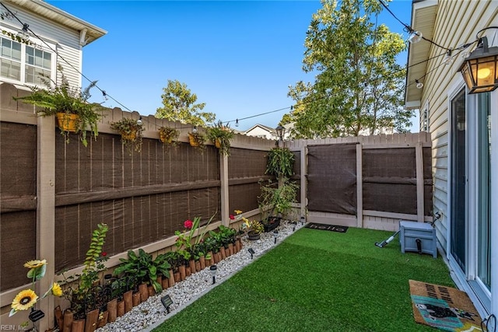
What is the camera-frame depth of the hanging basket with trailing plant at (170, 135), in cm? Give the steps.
Opposite edges: (158, 134), (179, 134)
Real size across the view ≈ 26.3 cm
Apparent size = 179 − 158 = 21 px
Focal length ≈ 230 px
Depth = focal length × real size / apparent size = 230 × 26.3 / 21 = 288.0 cm
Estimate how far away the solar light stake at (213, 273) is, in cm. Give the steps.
Opposite edges: (213, 264), (213, 284)
Real size across the view ≈ 23.2 cm
Apparent size = 284 − 264 = 20 px
Depth = focal length × real size / apparent size = 230 × 23.2 / 20 = 266.8 cm
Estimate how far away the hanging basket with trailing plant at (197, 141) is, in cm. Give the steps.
Opposite edges: (198, 133), (198, 150)
Real size across the view ≈ 24.8 cm
Apparent size = 150 − 133 = 17 px
Depth = focal length × real size / apparent size = 230 × 24.8 / 17 = 335.5 cm
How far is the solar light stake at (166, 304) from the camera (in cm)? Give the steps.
Opposite edges: (161, 297), (170, 311)
Real size across the view ≈ 15.7 cm
Apparent size = √((170 − 161)² + (311 − 297)²) = 17 px
Depth = focal length × real size / apparent size = 230 × 15.7 / 17 = 212.4 cm
